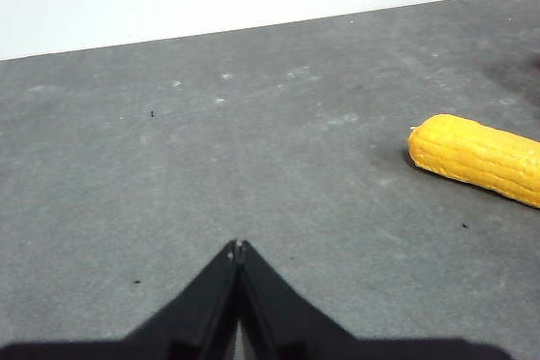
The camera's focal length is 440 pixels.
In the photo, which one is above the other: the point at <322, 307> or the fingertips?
The fingertips appear above the point at <322, 307> in the photo.
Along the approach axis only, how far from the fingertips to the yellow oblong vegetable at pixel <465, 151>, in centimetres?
Looks like 18.3 centimetres.
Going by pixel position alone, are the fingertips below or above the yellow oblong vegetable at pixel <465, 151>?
The fingertips appear below the yellow oblong vegetable at pixel <465, 151> in the camera image.
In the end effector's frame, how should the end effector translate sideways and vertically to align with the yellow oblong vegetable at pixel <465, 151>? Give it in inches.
It's 6.4 inches to the right and 1.1 inches down in the gripper's frame.
